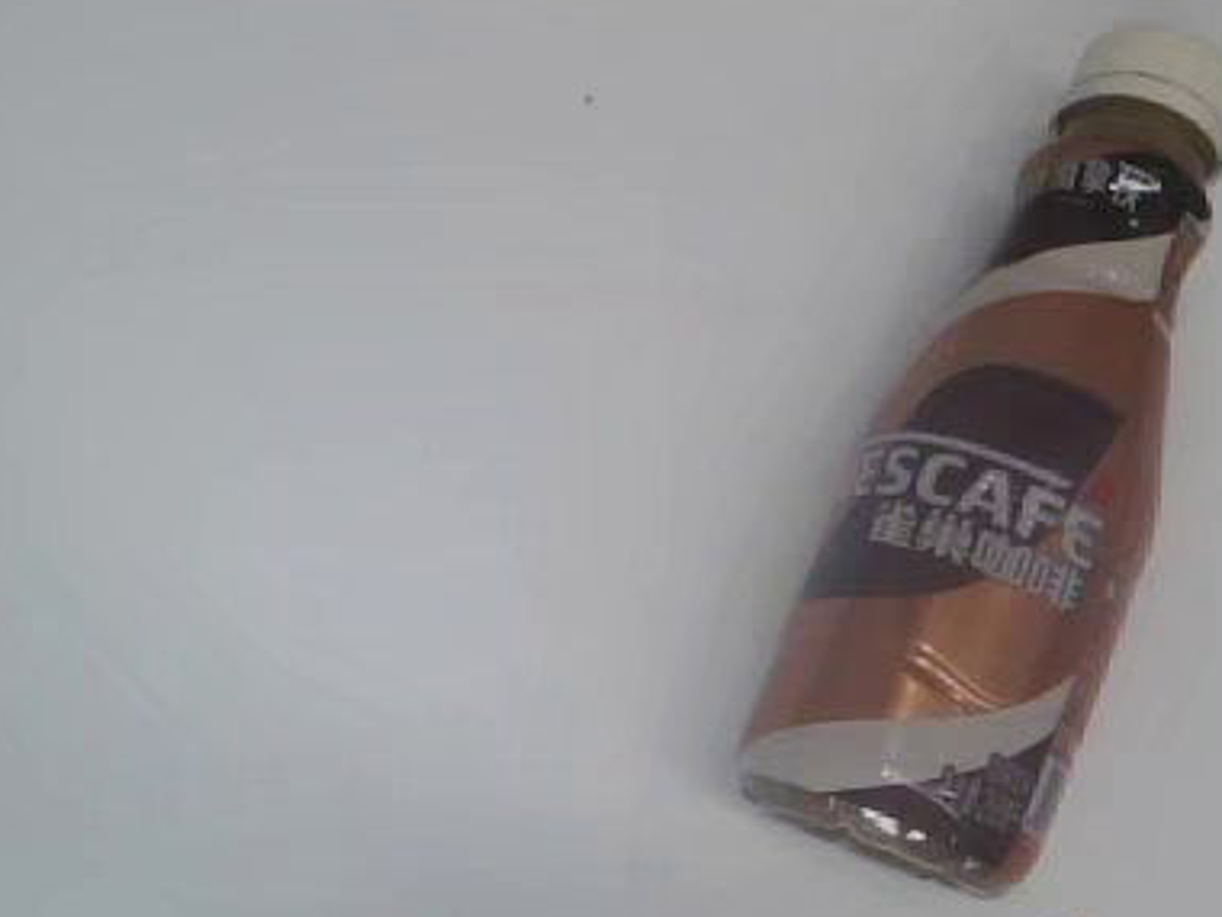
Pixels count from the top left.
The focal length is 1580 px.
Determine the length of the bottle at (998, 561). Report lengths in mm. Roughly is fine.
165 mm
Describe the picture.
A brown Nescafé coffee bottle with a cream-coloured cap lies at an angle on the right side of a plain, pale surface.
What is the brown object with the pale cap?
It is a bottle of Nescafé coffee.
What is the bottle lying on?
The bottle is lying on a plain, light grey surface.
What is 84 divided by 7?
84 divided by 7 is 12.
